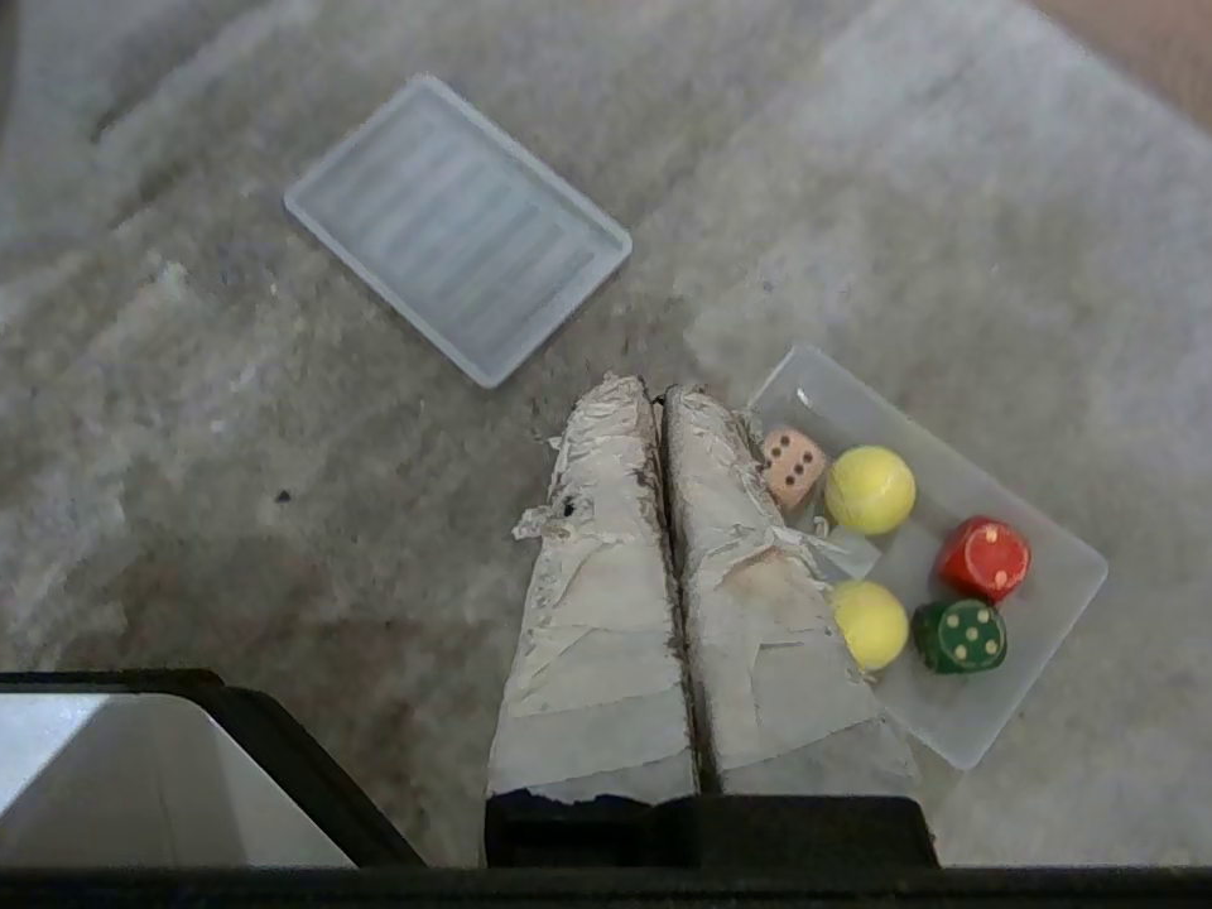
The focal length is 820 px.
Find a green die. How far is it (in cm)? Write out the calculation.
Pixel: (961, 635)
Opposite edges: (956, 601), (963, 674)
Span in pixels = √((963 − 956)² + (674 − 601)²) = 73 px
Actual span ≈ 4.9 cm
Depth = focal length × actual span ÷ span in pixels = 820 × 4.9 ÷ 73 = 55.0 cm
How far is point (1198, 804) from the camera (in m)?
0.57
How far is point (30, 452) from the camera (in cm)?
69.0
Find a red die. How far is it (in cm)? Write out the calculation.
Pixel: (982, 563)
Opposite edges: (968, 592), (1003, 523)
Span in pixels = √((1003 − 968)² + (592 − 523)²) = 77 px
Actual span ≈ 5.5 cm
Depth = focal length × actual span ÷ span in pixels = 820 × 5.5 ÷ 77 = 58.6 cm
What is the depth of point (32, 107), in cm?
77.6
